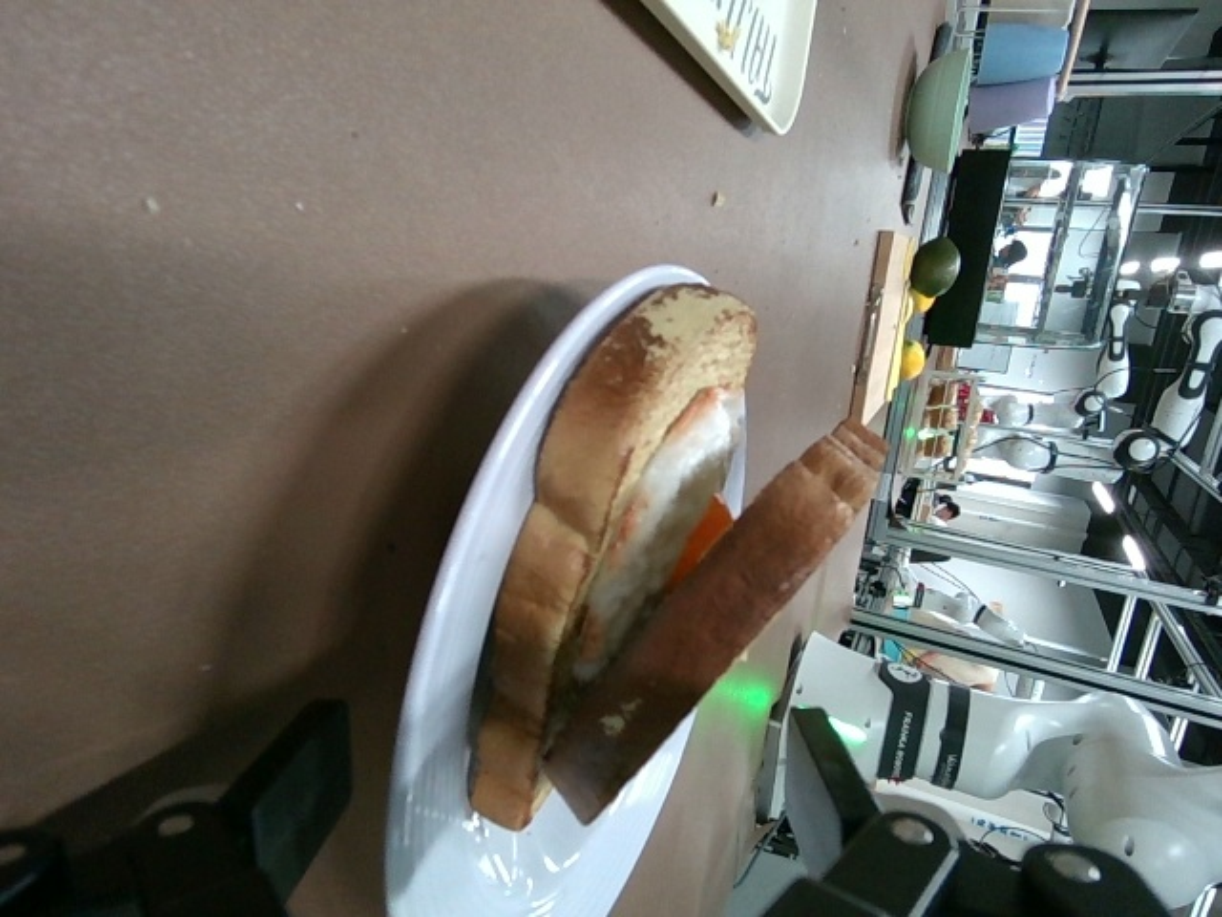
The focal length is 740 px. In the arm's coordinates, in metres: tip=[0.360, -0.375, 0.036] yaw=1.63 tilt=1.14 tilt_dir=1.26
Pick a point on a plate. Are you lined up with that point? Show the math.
Plate: pixel (468, 849)
Spot straight below the gripper: (570, 746)
Error right in the image ≈ -0.005 m
Error up in the image ≈ -0.044 m
Image right, in the arm's axes = (cos(yaw), sin(yaw)) = (cos(1.63), sin(1.63)) = (-0.059, 0.998)
Image up, in the arm's axes = (-sin(yaw), cos(yaw)) = (-0.998, -0.059)
Move = error right · image right + error up · image up = -0.005 · (-0.059, 0.998) + (-0.044) · (-0.998, -0.059) = (0.044, -0.002) m
Target = tip + move = (0.360, -0.375) + (0.044, -0.002) = (0.404, -0.377) m
Distance to move = √(0.044² + (-0.002)²) = 0.044 m
Lined up (within 0.02 m)? 0.044 ≥ 0.02, so no
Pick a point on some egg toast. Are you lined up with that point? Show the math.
Egg toast: pixel (602, 480)
Spot straight below the gripper: (570, 746)
Error right in the image ≈ 0.019 m
Error up in the image ≈ 0.057 m
Image right, in the arm's axes = (cos(yaw), sin(yaw)) = (cos(1.63), sin(1.63)) = (-0.059, 0.998)
Image up, in the arm's axes = (-sin(yaw), cos(yaw)) = (-0.998, -0.059)
Move = error right · image right + error up · image up = 0.019 · (-0.059, 0.998) + 0.057 · (-0.998, -0.059) = (-0.058, 0.016) m
Target = tip + move = (0.360, -0.375) + (-0.058, 0.016) = (0.302, -0.359) m
Distance to move = √((-0.058)² + 0.016²) = 0.060 m
Lined up (within 0.02 m)? 0.060 ≥ 0.02, so no
